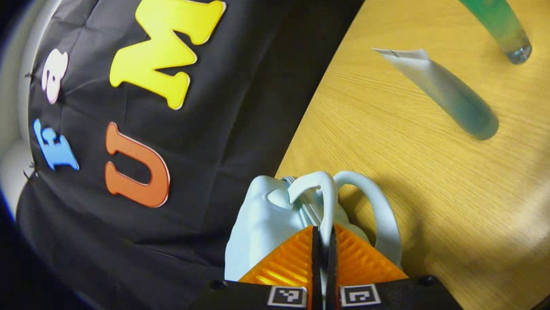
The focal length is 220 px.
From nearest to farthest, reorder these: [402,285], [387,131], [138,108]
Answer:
[402,285], [387,131], [138,108]

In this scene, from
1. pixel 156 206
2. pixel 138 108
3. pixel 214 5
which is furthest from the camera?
pixel 156 206

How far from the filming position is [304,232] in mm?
131

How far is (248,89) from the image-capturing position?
557mm

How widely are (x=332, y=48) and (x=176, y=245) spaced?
987 mm

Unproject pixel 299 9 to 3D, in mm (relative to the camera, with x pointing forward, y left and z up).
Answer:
(466, -43, 440)

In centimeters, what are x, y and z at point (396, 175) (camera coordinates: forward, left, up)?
(22.4, -13.9, -3.0)

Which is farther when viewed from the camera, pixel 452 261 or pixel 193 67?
pixel 193 67

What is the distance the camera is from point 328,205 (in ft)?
0.470

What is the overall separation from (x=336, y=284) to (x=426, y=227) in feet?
0.469

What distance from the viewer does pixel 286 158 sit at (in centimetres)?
62.9

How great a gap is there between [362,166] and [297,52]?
0.410 metres

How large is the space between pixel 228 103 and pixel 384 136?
1.406 feet

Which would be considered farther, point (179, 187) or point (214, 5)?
point (179, 187)

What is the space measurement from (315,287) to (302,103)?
0.564 meters

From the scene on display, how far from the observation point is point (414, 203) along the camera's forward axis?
0.185m

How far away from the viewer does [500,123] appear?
109mm

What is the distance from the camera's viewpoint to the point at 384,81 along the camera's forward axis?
0.304 metres

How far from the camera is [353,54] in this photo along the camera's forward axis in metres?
0.436

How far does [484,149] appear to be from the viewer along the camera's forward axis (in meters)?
0.123

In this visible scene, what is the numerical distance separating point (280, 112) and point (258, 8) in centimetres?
33.6

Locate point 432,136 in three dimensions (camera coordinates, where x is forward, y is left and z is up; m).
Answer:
(0.188, -0.167, 0.020)

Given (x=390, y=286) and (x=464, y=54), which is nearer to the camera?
(x=390, y=286)
